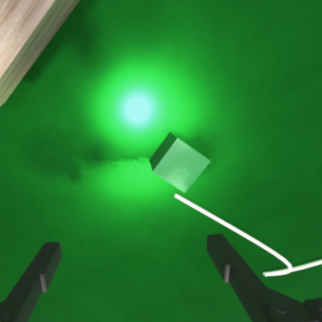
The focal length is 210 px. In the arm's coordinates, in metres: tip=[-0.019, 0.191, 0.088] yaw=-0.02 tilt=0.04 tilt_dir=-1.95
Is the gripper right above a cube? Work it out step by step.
Cube: at (178, 162)
Going straight down, the gripper lands at: (132, 187)
Gap right in the image ≈ 0.034 m
Gap up in the image ≈ 0.031 m
Image right, in the arm's axes = (cos(yaw), sin(yaw)) = (cos(-0.02), sin(-0.02)) = (1.000, -0.020)
Image up, in the arm's axes = (-sin(yaw), cos(yaw)) = (0.020, 1.000)
Move = gap right × image right + gap up × image up = 0.034 × (1.000, -0.020) + 0.031 × (0.020, 1.000) = (0.035, 0.030) m
Goal = tip + move = (-0.019, 0.191) + (0.035, 0.030) = (0.016, 0.221) m
Distance to move = √(0.035² + 0.030²) = 0.046 m
Lined up (within 0.02 m)? 0.046 ≥ 0.02, so no
